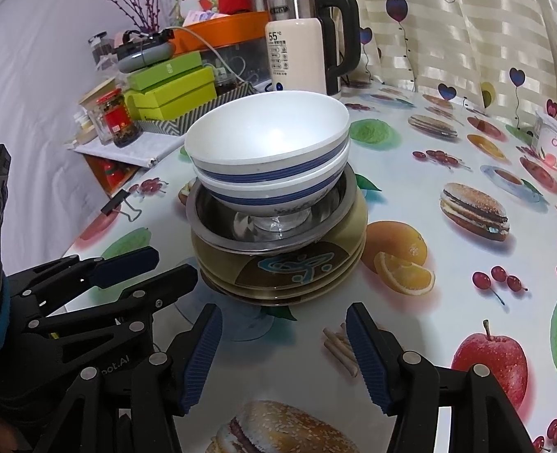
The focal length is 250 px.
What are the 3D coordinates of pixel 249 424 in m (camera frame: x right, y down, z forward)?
(-0.019, 0.126, 0.125)

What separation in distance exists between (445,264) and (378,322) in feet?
0.28

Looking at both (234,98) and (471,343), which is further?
(234,98)

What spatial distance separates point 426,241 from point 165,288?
0.704 ft

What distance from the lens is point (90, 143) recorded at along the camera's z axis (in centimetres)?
63.7

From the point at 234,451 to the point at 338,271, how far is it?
5.67 inches

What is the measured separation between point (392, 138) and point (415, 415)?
0.36 metres

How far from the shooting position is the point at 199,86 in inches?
18.29

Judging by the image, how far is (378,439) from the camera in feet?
0.35

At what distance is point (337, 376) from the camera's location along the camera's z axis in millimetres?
142

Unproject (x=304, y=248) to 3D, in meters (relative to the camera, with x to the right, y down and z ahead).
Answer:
(0.020, 0.016, 0.188)

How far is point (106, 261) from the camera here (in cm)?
14.4

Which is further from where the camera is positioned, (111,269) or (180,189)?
(180,189)

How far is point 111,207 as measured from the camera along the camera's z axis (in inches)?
12.52

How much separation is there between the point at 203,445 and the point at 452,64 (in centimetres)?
72.5

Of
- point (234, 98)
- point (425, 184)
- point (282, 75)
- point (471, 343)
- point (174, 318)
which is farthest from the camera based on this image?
point (234, 98)

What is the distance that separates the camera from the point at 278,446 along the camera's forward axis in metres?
0.11

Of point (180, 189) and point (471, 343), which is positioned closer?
point (471, 343)

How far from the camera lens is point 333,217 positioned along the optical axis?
0.15m

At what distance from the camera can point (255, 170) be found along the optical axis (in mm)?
126

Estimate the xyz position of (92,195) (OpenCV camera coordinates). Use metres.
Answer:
(-0.818, -0.149, 0.886)

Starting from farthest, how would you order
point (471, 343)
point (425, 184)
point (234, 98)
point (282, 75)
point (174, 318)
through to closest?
point (234, 98)
point (282, 75)
point (425, 184)
point (174, 318)
point (471, 343)

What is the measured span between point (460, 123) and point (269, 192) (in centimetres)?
46.7
